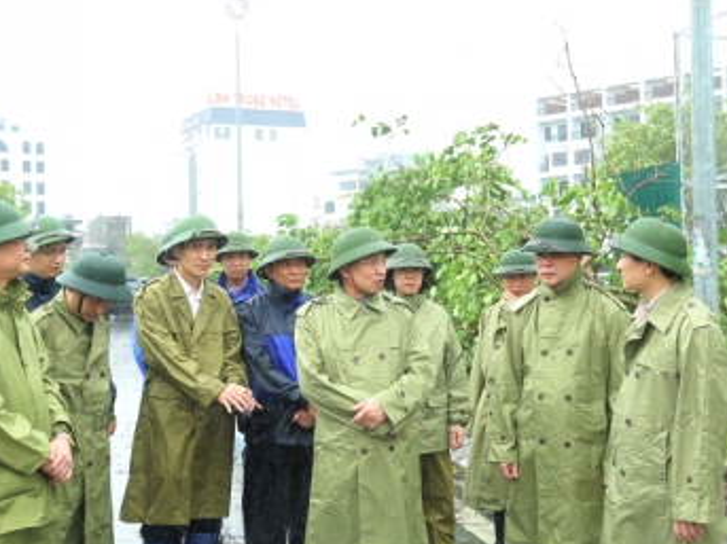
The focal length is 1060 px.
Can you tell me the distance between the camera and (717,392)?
3.90 m

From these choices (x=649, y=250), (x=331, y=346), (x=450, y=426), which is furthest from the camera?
(x=450, y=426)

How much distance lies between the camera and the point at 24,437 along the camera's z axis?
3735 mm

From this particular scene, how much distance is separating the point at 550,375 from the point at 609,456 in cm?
62

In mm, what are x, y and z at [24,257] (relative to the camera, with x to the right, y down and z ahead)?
(-1295, -56, 4071)

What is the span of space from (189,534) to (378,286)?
1.79m

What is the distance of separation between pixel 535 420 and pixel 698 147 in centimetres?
261

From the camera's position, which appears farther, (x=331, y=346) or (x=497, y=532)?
(x=497, y=532)

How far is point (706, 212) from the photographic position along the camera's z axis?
21.4ft

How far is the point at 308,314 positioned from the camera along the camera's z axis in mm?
5048

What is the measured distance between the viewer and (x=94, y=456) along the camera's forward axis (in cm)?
511

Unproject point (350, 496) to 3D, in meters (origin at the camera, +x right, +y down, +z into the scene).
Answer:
(-0.06, 1.00, 4.66)

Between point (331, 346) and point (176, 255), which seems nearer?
point (331, 346)

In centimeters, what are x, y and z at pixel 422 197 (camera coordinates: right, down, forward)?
(59, -73, 1052)

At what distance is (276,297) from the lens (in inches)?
230

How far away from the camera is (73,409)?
5.09 metres

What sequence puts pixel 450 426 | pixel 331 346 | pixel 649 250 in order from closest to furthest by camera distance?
pixel 649 250, pixel 331 346, pixel 450 426

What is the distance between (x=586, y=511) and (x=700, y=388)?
3.43 feet

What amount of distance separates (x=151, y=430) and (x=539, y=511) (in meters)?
2.08

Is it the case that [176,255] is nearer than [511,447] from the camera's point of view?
No

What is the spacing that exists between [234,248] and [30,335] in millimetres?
2538

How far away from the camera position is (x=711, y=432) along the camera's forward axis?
12.7 feet

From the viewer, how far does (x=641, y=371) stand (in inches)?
163
